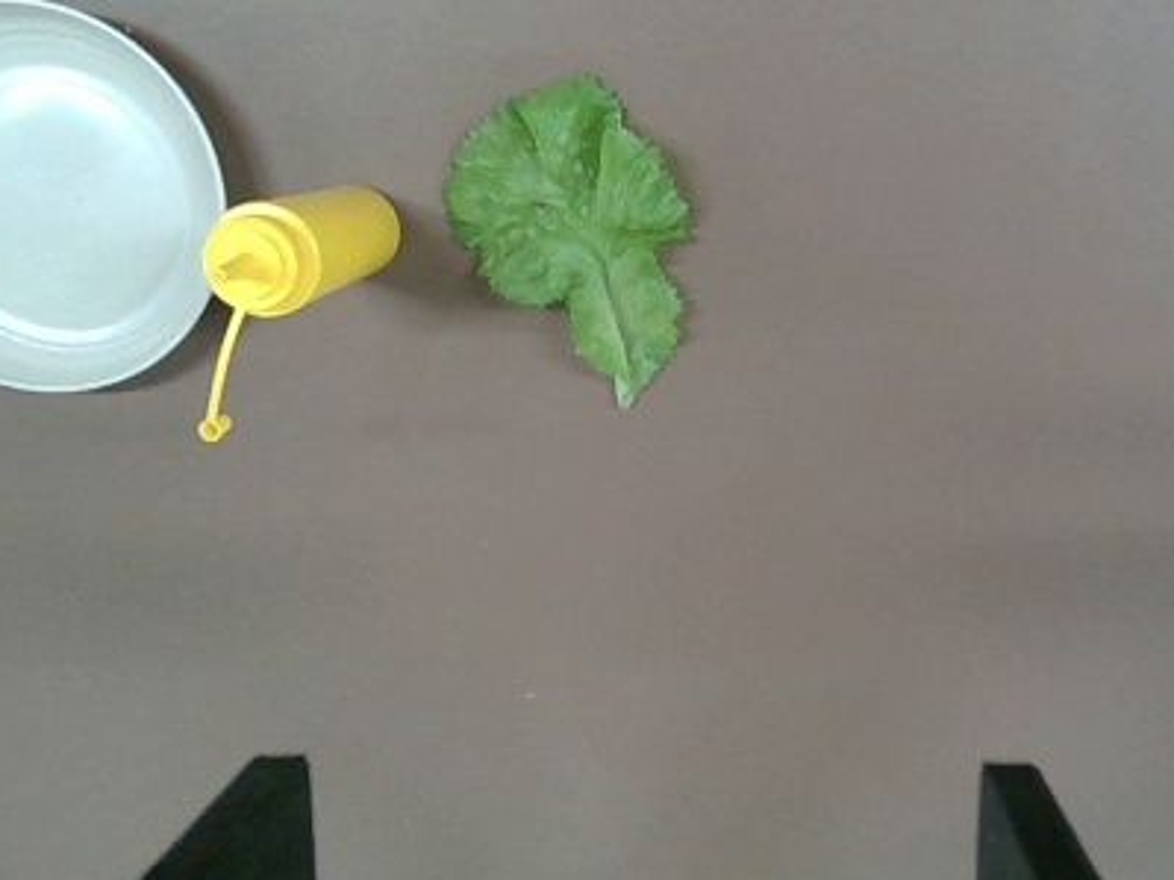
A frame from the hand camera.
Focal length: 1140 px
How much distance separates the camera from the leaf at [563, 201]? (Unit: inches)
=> Estimated at 23.0 inches.
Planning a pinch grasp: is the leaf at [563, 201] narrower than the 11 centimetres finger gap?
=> no
